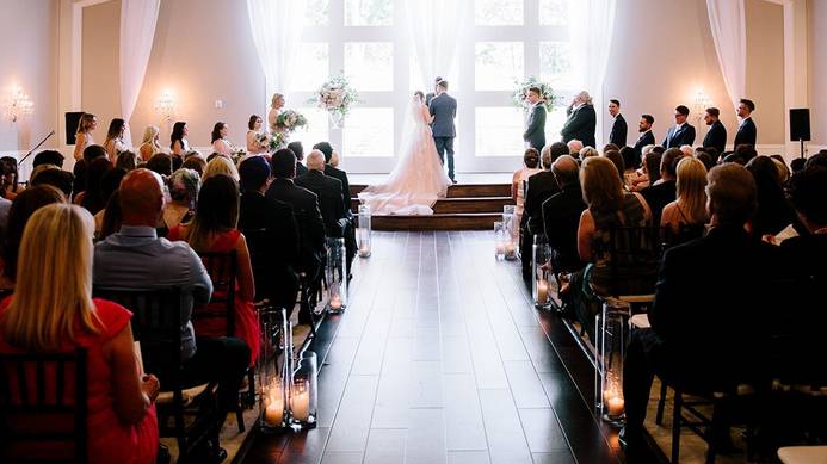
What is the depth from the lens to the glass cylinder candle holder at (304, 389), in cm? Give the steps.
Edge pixels: (305, 352), (304, 428)
Physical size across the view: about 35.7 cm
Size in pixels = sqrt((305 - 304)^2 + (428 - 352)^2) = 76 px
Focal length: about 810 px
Depth = focal length * physical size / size in pixels = 810 * 35.7 / 76 = 380.5 cm
